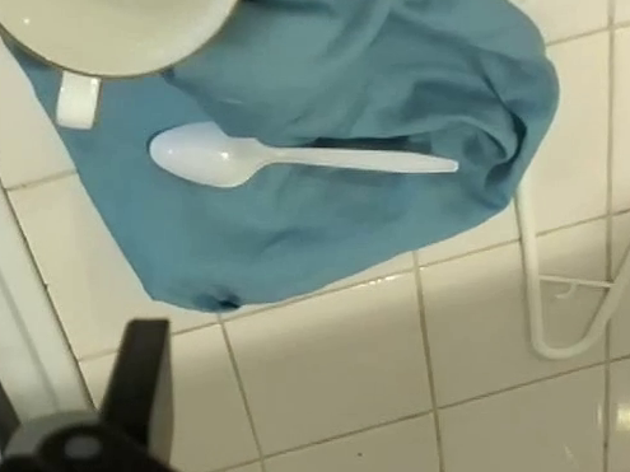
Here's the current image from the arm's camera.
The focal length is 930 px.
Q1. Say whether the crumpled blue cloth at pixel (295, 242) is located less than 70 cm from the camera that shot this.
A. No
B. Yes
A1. B

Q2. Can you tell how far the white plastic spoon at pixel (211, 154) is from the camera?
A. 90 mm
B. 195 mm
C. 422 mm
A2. C

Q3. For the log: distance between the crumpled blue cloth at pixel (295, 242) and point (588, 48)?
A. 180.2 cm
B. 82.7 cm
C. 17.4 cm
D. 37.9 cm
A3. C

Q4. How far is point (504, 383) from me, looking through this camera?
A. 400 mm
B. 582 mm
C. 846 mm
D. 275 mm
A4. B

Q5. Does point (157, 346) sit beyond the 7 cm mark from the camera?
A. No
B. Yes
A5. B

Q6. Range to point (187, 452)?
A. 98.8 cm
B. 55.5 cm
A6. B

